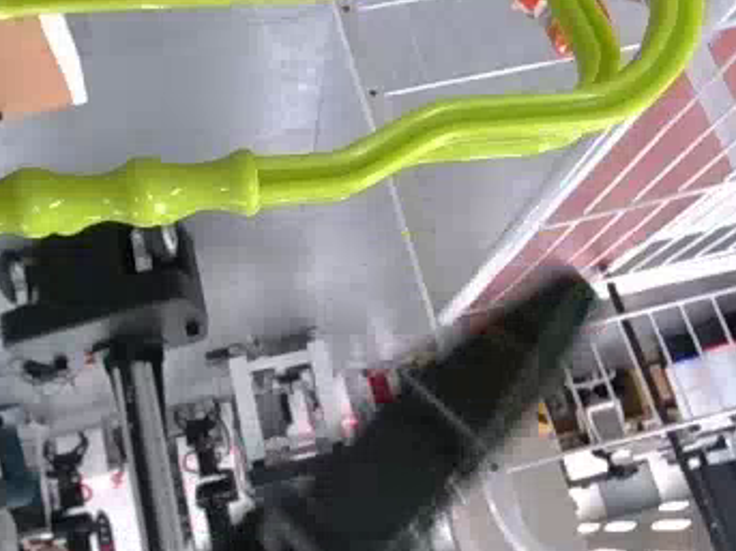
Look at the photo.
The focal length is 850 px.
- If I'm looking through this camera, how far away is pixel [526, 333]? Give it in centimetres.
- Pixel [526, 333] sits about 23 cm away.
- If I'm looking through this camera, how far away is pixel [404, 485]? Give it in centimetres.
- Pixel [404, 485] sits about 22 cm away.
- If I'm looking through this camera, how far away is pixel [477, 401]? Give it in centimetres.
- Pixel [477, 401] sits about 22 cm away.
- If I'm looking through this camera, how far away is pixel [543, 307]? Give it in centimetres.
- Pixel [543, 307] sits about 23 cm away.
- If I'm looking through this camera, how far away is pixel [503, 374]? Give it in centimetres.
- Pixel [503, 374] sits about 22 cm away.
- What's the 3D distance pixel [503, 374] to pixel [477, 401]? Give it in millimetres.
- I'd say 10 mm.
